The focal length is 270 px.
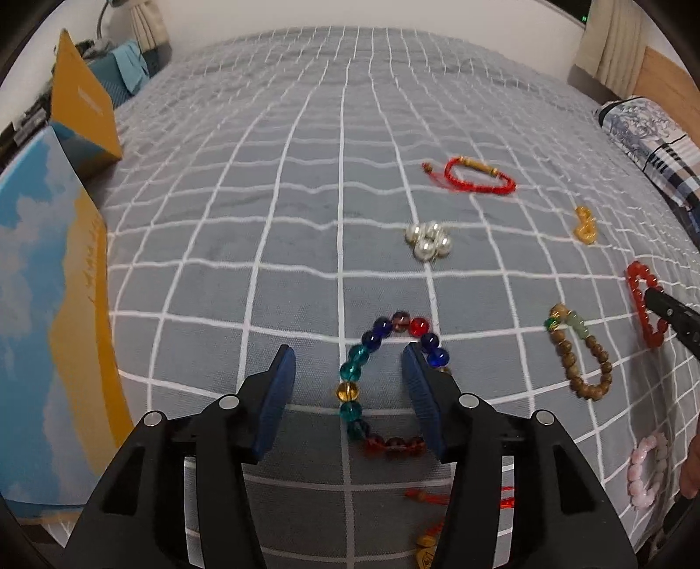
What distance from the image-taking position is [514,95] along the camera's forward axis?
47.2 cm

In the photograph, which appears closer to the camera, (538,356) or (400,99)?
(538,356)

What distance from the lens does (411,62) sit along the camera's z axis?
0.512 m

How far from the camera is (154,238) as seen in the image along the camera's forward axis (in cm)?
15.7

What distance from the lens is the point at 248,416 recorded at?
71 millimetres

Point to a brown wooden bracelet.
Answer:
(582,350)

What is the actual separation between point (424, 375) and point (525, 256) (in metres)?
0.125

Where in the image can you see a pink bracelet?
(648, 471)

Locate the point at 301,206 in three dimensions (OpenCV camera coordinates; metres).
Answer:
(-0.032, -0.055, 0.174)

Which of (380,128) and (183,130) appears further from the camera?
(183,130)

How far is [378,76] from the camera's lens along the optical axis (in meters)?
0.427

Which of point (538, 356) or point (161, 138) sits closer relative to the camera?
point (538, 356)

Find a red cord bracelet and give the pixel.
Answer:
(479, 175)

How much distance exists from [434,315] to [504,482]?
0.097m

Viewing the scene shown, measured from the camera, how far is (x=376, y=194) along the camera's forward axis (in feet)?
0.593

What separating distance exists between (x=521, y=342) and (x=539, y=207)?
0.140 metres

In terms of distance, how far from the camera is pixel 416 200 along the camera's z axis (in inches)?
7.00

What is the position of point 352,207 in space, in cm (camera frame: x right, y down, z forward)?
(0.3, -5.4, 17.4)

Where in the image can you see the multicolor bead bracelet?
[385, 377]

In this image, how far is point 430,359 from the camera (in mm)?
122

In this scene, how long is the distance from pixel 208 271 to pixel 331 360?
0.287ft
